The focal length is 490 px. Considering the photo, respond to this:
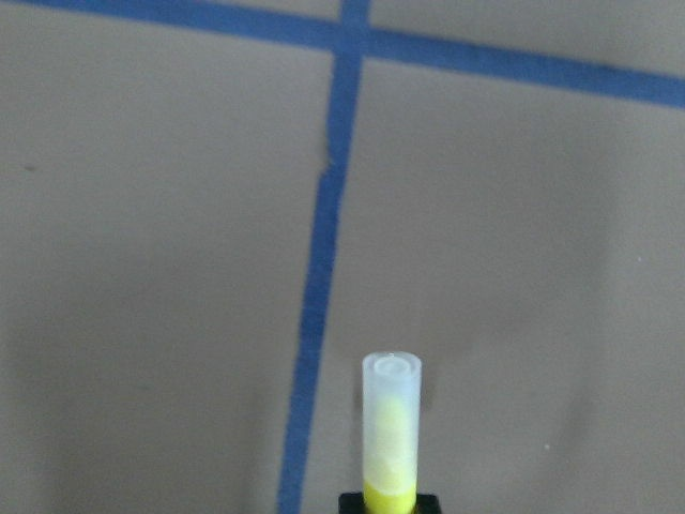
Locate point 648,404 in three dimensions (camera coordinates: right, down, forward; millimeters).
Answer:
(121, 59, 196)

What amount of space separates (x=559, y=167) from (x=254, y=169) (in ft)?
0.366

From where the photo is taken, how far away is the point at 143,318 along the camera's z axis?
0.633 ft

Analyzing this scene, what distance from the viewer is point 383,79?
176mm

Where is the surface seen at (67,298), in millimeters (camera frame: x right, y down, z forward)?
(-107, 17, 192)

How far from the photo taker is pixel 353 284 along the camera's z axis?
18.9 centimetres

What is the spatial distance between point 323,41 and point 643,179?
0.414 ft

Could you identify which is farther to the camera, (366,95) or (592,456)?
(592,456)

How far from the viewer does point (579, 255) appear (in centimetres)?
18.6

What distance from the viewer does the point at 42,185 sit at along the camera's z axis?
0.185 metres

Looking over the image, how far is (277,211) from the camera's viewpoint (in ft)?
0.607

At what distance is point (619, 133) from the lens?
0.584 ft

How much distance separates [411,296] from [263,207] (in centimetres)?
6.5

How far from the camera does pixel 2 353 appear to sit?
196 millimetres

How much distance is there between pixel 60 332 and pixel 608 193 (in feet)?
0.708

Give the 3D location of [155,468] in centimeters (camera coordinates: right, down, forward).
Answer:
(-7.7, 8.8, 20.4)

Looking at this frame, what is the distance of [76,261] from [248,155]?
0.078 meters

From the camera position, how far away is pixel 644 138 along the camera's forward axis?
0.178 meters

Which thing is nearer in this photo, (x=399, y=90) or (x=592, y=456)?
(x=399, y=90)

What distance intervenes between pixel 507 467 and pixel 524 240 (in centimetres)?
9.3

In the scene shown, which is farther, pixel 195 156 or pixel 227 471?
pixel 227 471
